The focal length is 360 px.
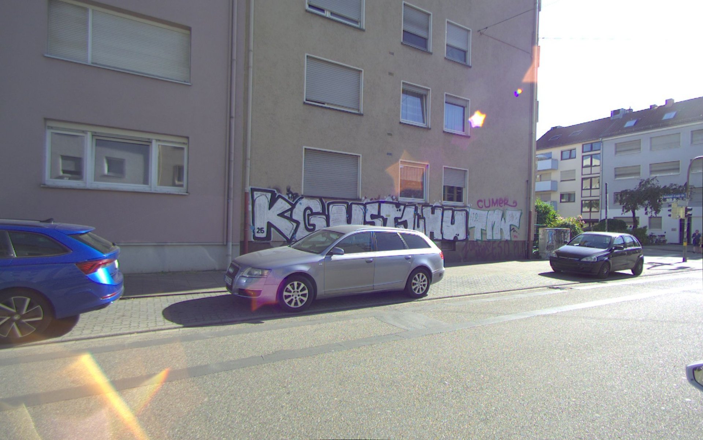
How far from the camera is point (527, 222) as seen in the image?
1669cm

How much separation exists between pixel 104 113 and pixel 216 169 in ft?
8.98

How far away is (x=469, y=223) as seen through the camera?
14.8m

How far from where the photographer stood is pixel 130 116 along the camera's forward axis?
346 inches

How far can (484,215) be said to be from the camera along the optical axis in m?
15.3

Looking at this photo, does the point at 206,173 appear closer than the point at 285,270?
No

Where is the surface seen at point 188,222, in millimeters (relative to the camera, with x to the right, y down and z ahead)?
(-4333, -8, 9447)

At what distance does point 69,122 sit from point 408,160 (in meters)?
9.89

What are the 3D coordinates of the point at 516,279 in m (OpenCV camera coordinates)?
(4.55, 1.54, 10.08)

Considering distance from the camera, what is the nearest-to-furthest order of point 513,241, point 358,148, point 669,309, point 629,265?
point 669,309, point 358,148, point 629,265, point 513,241

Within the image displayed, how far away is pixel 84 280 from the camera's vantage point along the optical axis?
4869 millimetres

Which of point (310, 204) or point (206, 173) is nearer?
point (206, 173)

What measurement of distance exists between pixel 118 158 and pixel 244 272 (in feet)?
30.2

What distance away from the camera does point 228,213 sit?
9.83 meters

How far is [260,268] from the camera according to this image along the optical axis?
20.2 feet

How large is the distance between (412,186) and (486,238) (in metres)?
3.91

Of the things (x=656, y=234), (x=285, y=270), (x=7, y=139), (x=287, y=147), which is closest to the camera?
(x=285, y=270)

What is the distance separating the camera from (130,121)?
28.6ft

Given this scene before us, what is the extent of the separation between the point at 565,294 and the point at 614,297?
0.93 meters

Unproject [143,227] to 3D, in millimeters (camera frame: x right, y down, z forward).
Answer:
(-5232, 122, 8938)

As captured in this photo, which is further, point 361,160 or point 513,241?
point 513,241

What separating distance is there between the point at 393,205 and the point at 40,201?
9.64 m

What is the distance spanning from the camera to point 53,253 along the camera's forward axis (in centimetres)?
475
